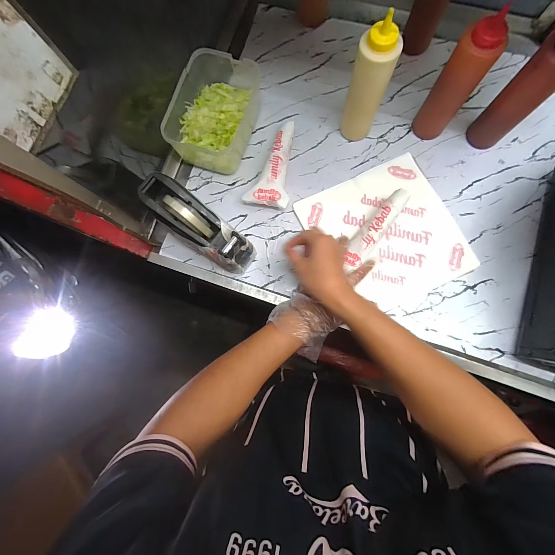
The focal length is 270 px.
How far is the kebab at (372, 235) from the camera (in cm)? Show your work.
Endpoints: (401, 188), (345, 271)
Physical size ≈ 18.1 cm
Size in the image = sqrt((401 - 345)^2 + (271 - 188)^2) = 100 px
Distance from the camera = focal length * physical size / size in the image = 270 * 18.1 / 100 = 48.9 cm
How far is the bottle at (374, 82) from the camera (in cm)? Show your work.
Endpoints: (392, 7), (348, 140)
Physical size ≈ 23.4 cm
Size in the image = sqrt((392 - 348)^2 + (140 - 7)^2) = 140 px
Distance from the camera = focal length * physical size / size in the image = 270 * 23.4 / 140 = 45.1 cm
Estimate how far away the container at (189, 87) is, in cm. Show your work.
Endpoints: (244, 58), (200, 168)
Physical size ≈ 22.9 cm
Size in the image = sqrt((244 - 200)^2 + (168 - 58)^2) = 118 px
Distance from the camera = focal length * physical size / size in the image = 270 * 22.9 / 118 = 52.4 cm
